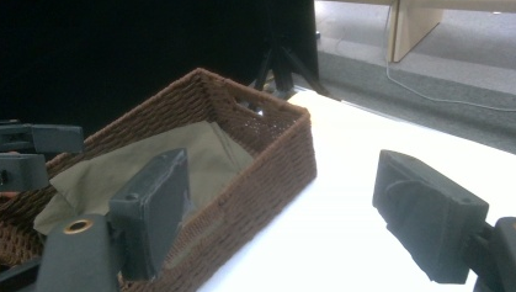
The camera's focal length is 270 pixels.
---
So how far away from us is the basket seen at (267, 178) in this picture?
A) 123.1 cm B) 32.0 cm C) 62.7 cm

B)

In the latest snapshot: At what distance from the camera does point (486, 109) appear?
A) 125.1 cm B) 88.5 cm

A)

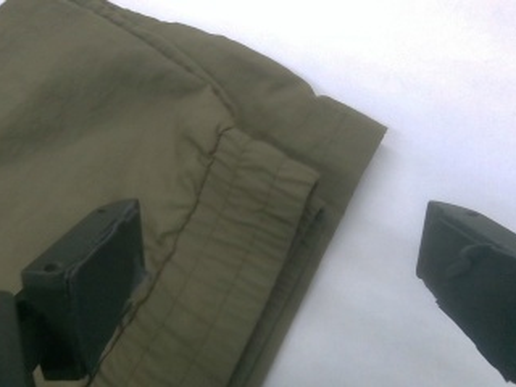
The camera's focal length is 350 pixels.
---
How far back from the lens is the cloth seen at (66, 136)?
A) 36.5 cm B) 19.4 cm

B)

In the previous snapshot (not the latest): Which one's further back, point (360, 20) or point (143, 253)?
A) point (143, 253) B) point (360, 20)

B)

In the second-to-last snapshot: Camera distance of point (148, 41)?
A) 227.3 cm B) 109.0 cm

B)

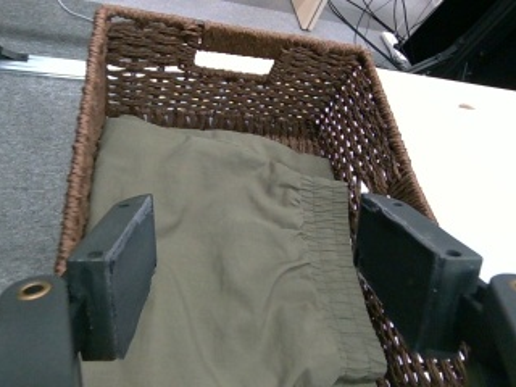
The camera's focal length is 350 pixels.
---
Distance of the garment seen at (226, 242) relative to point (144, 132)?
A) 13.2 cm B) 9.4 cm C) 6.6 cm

A)

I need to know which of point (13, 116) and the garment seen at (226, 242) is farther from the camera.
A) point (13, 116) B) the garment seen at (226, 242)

A)

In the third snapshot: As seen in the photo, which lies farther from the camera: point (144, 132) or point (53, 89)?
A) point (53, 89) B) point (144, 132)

A)

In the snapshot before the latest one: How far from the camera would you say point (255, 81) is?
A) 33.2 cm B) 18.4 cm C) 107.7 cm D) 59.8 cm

B)

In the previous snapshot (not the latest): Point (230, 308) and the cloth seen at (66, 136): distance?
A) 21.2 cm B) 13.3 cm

B)

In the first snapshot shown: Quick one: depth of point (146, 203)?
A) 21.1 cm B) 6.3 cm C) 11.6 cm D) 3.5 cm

B)

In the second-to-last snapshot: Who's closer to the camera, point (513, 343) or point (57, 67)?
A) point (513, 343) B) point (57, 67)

A)

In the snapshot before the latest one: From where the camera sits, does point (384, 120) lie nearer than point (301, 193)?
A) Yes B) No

B)

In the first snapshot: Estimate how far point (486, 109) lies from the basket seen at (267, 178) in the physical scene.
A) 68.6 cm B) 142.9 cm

B)

